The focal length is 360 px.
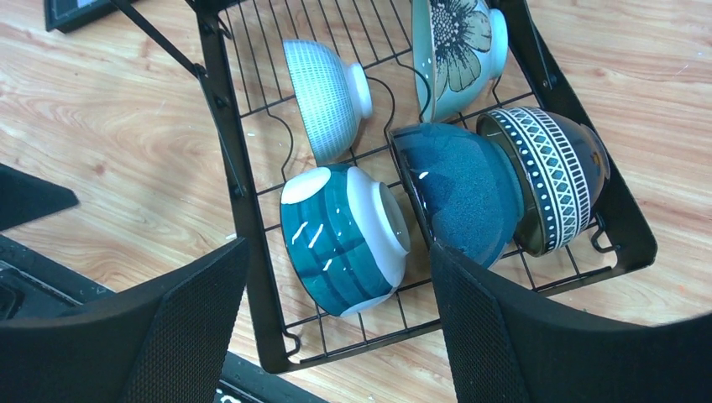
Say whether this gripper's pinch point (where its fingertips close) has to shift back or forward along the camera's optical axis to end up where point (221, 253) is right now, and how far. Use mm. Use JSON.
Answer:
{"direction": "back", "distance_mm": 28}

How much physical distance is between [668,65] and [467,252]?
29.2cm

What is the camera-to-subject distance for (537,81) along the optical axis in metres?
0.306

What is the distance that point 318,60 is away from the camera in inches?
10.82

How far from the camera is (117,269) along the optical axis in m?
0.393

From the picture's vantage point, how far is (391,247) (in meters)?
0.242

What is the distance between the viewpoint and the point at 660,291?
28.6 cm

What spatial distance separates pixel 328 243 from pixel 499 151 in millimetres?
126

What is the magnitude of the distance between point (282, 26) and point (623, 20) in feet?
1.169

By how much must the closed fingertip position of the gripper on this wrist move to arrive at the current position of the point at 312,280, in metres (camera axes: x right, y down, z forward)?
(-0.020, 0.032, 0.081)

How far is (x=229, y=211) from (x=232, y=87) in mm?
136

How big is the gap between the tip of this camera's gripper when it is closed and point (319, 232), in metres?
0.080

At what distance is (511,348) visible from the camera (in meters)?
0.074

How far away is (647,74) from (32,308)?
68.0cm

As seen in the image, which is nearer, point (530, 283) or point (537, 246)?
point (537, 246)

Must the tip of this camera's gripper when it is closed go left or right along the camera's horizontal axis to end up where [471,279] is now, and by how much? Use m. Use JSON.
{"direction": "right", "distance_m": 0.039}

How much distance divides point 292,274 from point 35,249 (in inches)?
12.78

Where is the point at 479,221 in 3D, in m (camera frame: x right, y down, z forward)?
(0.075, 0.013, 0.214)

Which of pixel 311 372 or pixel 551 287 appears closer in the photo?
pixel 551 287

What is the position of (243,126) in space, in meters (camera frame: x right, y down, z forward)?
(-0.123, -0.082, 0.405)

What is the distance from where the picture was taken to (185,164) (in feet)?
1.338

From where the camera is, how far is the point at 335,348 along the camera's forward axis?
32.6 centimetres

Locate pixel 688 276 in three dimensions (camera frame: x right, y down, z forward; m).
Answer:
(0.267, 0.061, 0.284)

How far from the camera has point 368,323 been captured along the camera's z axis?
325 mm

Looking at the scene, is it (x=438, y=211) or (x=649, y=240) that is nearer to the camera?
(x=438, y=211)

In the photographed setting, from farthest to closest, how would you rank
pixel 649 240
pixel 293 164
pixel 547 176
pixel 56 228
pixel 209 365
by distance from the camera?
pixel 56 228 > pixel 293 164 > pixel 649 240 > pixel 547 176 > pixel 209 365

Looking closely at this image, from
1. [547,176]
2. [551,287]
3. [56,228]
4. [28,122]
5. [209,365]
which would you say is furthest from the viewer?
[28,122]
